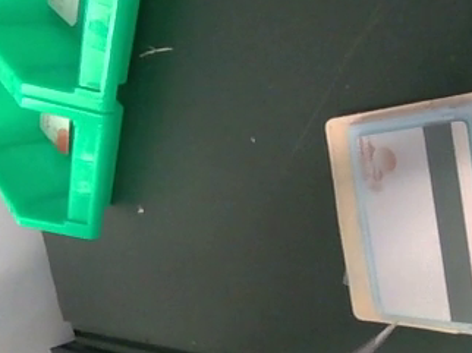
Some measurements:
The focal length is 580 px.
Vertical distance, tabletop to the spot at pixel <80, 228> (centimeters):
4
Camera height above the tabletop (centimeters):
23
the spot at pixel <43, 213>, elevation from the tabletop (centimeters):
6
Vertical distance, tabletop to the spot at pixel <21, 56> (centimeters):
6
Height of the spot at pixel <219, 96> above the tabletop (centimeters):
0
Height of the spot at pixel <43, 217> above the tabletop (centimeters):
6
